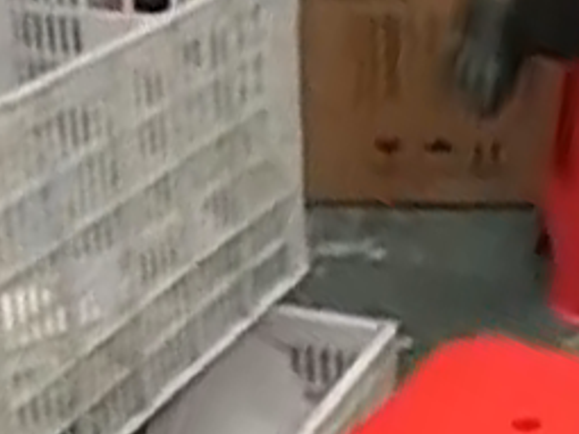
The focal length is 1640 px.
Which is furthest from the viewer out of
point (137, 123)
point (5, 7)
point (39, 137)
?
point (5, 7)

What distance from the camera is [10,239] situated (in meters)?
1.45

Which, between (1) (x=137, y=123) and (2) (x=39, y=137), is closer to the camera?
(2) (x=39, y=137)

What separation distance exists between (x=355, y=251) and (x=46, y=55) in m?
0.94

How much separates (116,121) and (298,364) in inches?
16.35

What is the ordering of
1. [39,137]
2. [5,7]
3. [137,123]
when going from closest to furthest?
[39,137] < [137,123] < [5,7]

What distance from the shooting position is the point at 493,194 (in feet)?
8.97

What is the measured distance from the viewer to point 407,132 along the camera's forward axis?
9.287 ft

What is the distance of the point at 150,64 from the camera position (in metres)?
1.60

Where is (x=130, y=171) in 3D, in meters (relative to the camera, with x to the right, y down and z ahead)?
(-0.155, -0.044, 1.600)

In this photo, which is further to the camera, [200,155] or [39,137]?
[200,155]

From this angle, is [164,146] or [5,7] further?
[5,7]

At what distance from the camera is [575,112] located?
250.1 cm

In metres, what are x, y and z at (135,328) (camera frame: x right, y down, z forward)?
(-0.154, 0.111, 1.636)

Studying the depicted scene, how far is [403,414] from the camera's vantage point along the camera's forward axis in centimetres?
152.6

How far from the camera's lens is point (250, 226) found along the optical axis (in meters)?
1.79

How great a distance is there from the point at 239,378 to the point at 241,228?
0.603 ft

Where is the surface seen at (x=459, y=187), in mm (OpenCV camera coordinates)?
(293, -51, 2815)

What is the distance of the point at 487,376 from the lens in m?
1.63

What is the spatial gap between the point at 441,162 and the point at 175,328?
1.21 m

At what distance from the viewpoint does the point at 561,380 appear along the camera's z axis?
5.188ft

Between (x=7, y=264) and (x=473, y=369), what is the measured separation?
48.9 cm

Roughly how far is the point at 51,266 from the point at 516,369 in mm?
473
